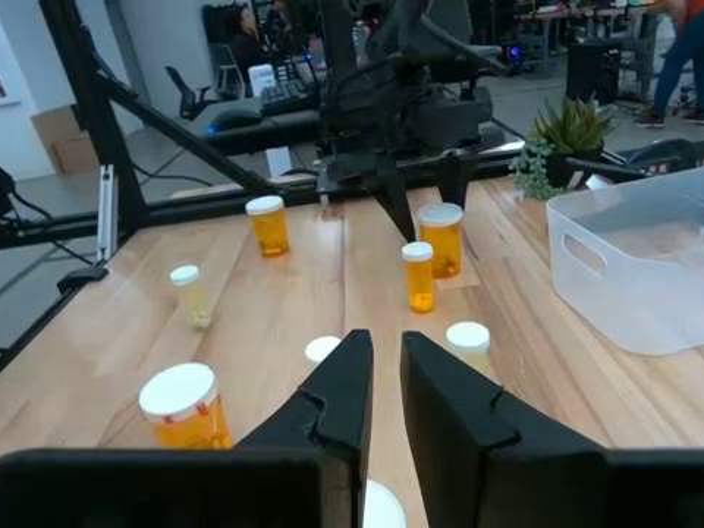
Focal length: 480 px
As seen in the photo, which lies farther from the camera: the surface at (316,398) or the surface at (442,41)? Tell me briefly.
The surface at (442,41).
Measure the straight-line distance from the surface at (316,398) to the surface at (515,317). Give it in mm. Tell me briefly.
Looks like 366 millimeters.
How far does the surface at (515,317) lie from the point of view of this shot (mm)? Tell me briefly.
Roughly 407 millimeters.
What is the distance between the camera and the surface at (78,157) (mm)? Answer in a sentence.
I'd say 4068 millimeters.
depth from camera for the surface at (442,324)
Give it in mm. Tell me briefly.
Maybe 414 millimeters.
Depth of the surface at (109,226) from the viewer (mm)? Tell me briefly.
676 millimeters.
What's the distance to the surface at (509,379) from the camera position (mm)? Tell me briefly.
Around 343 millimeters.
